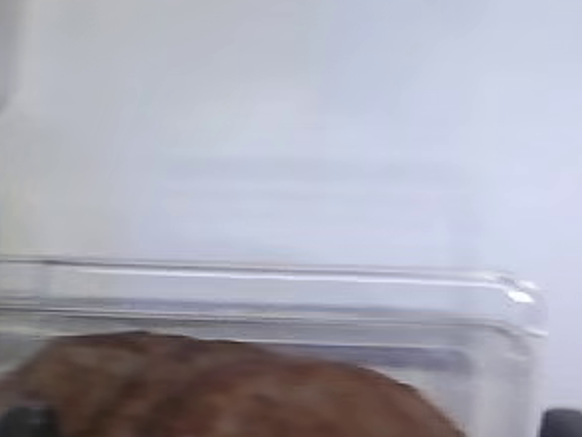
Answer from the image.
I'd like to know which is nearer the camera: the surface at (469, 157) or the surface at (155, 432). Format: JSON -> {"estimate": "surface at (155, 432)"}
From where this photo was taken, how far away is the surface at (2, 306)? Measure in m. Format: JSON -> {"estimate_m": 0.222}
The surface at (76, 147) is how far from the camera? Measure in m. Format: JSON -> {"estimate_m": 0.274}
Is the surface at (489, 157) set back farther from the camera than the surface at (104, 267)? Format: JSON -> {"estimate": true}
